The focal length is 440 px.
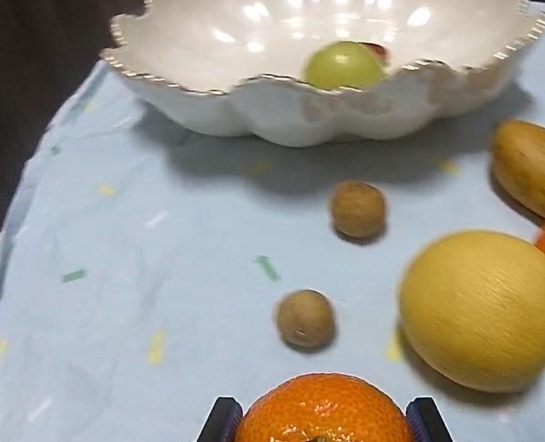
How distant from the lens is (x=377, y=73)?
220 millimetres

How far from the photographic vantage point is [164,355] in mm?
172

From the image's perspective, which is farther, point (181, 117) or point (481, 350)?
point (181, 117)

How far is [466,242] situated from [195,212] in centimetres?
13.9

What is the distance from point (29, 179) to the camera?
0.879 feet

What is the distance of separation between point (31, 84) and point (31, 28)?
12.8 cm

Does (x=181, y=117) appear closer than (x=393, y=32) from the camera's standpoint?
Yes

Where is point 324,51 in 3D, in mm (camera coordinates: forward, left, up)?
(233, -26, 95)

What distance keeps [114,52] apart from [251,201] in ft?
0.425

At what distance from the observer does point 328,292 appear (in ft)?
0.597

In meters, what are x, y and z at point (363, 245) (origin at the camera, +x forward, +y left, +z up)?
(0.197, -0.041, -0.011)

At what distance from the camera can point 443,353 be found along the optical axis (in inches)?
4.88

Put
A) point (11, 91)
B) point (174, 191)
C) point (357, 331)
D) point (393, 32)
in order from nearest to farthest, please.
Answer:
point (357, 331) → point (174, 191) → point (393, 32) → point (11, 91)

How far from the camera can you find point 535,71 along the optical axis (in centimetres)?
28.7

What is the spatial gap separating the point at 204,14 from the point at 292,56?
3.43 inches

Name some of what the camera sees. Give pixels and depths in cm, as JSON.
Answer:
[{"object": "yellow citrus", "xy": [484, 311], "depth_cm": 11.5}, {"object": "scalloped bowl", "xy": [214, 102], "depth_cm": 19.6}, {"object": "blue-clothed bench", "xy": [99, 268], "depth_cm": 21.0}]

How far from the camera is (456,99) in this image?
20.3 cm

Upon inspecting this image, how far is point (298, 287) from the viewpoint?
186 mm
